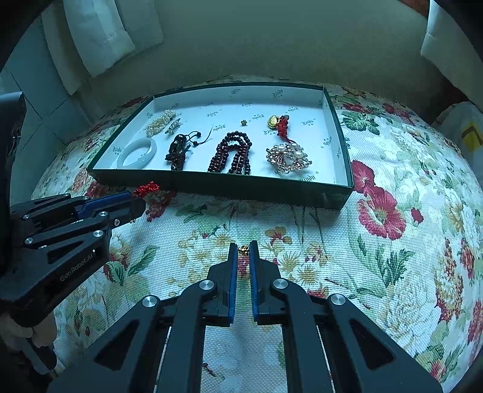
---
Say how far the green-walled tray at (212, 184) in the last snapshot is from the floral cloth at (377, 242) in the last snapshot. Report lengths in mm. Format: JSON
{"result_mm": 161}

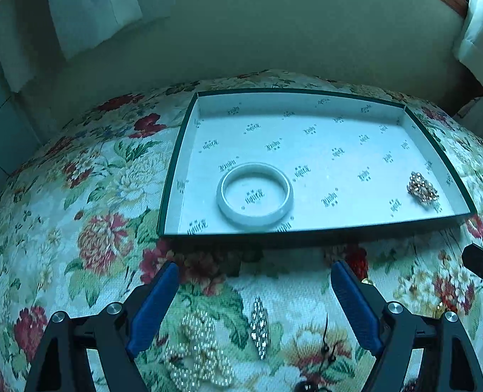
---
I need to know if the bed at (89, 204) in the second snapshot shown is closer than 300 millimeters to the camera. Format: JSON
{"result": true}

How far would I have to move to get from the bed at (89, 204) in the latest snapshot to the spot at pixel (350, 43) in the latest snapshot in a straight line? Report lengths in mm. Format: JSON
{"result_mm": 604}

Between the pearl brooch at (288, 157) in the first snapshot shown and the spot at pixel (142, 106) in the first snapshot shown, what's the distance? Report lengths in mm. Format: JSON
{"result_mm": 298}

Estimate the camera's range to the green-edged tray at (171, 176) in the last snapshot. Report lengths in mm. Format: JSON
{"result_mm": 182}

